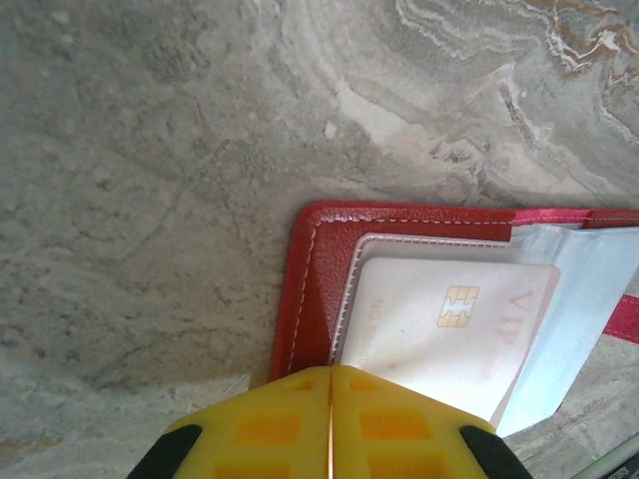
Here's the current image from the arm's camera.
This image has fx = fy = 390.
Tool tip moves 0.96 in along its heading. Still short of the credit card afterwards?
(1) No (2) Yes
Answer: 1
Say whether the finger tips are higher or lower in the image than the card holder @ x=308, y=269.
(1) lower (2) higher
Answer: 1
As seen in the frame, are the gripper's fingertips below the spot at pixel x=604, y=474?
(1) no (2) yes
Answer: 1
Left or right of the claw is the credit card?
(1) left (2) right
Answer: 2
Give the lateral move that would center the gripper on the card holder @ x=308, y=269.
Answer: left: 0.2 in
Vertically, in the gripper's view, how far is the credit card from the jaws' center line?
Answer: up: 0.5 in
